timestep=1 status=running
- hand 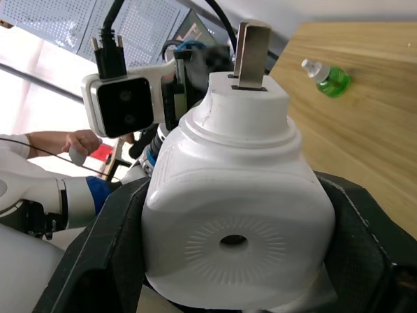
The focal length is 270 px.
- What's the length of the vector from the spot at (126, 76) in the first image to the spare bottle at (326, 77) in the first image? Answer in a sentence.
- The Euclidean distance from the spot at (126, 76) in the first image to the spare bottle at (326, 77) in the first image measures 0.342 m.
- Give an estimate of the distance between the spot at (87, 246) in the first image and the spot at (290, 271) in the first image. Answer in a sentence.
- The spot at (87, 246) in the first image and the spot at (290, 271) in the first image are 0.060 m apart.
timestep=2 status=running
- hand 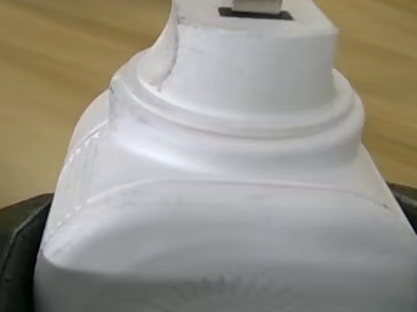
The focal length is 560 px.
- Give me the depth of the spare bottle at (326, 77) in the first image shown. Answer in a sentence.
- The distance between the lens and the spare bottle at (326, 77) in the first image shown is 0.428 m.
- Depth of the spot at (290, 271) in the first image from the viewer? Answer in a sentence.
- The depth of the spot at (290, 271) in the first image is 0.084 m.
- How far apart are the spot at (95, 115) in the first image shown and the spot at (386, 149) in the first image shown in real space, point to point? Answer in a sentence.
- The vector from the spot at (95, 115) in the first image shown to the spot at (386, 149) in the first image shown has a length of 0.340 m.
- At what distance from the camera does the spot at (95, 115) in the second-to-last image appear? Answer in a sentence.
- The estimated depth of the spot at (95, 115) in the second-to-last image from the camera is 0.202 m.
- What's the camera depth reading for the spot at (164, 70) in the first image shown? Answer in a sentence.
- Relative to the camera, the spot at (164, 70) in the first image shown sits at a depth of 0.219 m.
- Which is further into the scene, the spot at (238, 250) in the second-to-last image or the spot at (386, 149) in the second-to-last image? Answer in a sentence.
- Of the spot at (238, 250) in the second-to-last image and the spot at (386, 149) in the second-to-last image, the more remote from the camera is the spot at (386, 149) in the second-to-last image.
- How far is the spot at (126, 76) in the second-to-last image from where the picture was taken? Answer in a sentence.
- Relative to the camera, the spot at (126, 76) in the second-to-last image sits at a depth of 0.204 m.
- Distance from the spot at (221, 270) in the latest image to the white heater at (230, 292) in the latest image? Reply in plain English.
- Straight-line distance, the white heater at (230, 292) in the latest image to the spot at (221, 270) in the latest image: 0.005 m.
